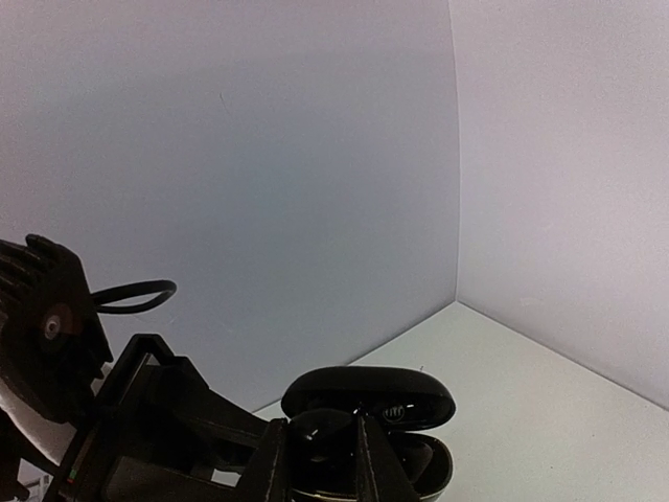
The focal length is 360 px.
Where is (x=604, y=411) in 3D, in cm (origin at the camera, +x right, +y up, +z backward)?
(41.6, -24.0, -39.0)

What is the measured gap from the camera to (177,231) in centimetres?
37.9

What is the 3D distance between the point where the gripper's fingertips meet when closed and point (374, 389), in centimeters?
2.3

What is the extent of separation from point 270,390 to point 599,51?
26.79 inches

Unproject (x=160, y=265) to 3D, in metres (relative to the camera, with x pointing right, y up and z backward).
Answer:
(-0.189, -0.015, -0.378)

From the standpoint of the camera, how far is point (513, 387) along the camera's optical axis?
0.484 metres

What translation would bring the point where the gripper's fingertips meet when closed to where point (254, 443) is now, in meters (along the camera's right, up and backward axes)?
(-0.026, -0.018, -0.024)

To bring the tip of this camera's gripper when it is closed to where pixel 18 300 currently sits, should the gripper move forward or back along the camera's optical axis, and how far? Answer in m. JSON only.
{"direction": "back", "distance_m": 0.029}

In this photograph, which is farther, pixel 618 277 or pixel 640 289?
pixel 618 277

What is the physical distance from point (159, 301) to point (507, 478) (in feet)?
1.569

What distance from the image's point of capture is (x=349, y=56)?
1.407 feet

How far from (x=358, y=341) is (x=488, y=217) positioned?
319mm

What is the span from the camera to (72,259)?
0.082 m

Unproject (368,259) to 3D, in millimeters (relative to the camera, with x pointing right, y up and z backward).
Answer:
(63, -13, -552)

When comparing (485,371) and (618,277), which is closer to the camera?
(618,277)

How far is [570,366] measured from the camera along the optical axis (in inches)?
19.35

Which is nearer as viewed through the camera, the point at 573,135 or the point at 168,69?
the point at 168,69

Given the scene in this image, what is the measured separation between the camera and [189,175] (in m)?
0.368

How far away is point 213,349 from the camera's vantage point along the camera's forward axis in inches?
17.61

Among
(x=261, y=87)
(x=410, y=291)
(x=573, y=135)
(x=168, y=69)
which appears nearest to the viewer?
(x=168, y=69)

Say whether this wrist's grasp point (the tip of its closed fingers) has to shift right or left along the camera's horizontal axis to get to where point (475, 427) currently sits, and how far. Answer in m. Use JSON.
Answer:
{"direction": "right", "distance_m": 0.208}

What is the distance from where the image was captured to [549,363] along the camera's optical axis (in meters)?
0.510

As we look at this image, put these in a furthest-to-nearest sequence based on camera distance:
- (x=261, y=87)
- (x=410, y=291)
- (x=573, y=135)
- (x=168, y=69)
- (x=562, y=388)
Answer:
(x=410, y=291)
(x=562, y=388)
(x=573, y=135)
(x=261, y=87)
(x=168, y=69)

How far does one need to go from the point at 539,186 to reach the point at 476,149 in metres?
0.133

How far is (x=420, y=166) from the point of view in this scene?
55.8cm

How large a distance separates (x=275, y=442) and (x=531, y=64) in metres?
0.567

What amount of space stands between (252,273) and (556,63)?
514 millimetres
